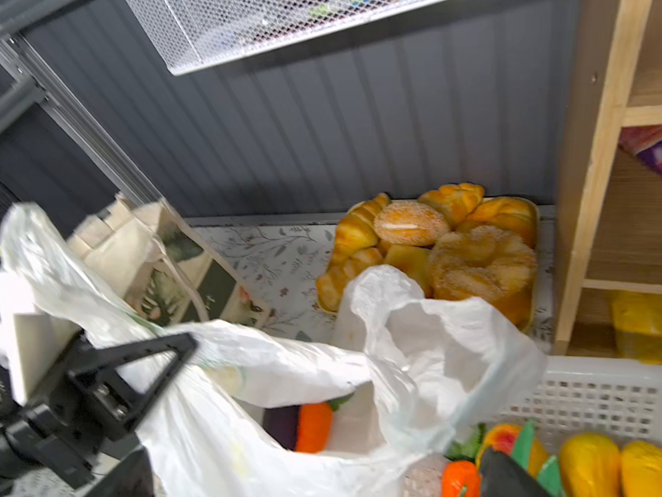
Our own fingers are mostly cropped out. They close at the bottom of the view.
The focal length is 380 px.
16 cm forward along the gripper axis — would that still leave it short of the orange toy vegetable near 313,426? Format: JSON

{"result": true}

